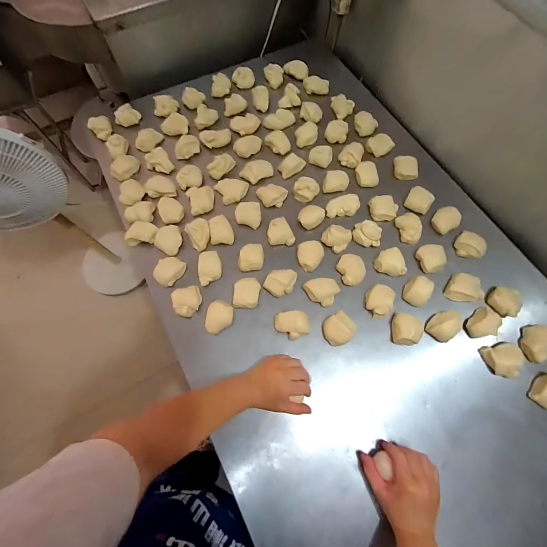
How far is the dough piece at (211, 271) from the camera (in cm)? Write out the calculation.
Opposite edges: (207, 251), (207, 285)
Physical size ≈ 7.5 cm
Size in the image = 285 - 251 = 34 px
Focal length ≈ 280 px
Depth = focal length × physical size / size in the image = 280 × 7.5 / 34 = 61.8 cm
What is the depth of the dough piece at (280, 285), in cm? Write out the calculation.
Opposite edges: (263, 283), (295, 283)
Physical size ≈ 6.9 cm
Size in the image = 295 - 263 = 32 px
Depth = focal length × physical size / size in the image = 280 × 6.9 / 32 = 60.4 cm
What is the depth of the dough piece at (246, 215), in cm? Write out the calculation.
Opposite edges: (253, 201), (253, 229)
Physical size ≈ 6.5 cm
Size in the image = 229 - 201 = 28 px
Depth = focal length × physical size / size in the image = 280 × 6.5 / 28 = 65.0 cm
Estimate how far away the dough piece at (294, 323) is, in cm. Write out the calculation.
Opposite edges: (273, 325), (309, 325)
Physical size ≈ 7.3 cm
Size in the image = 309 - 273 = 36 px
Depth = focal length × physical size / size in the image = 280 × 7.3 / 36 = 56.8 cm
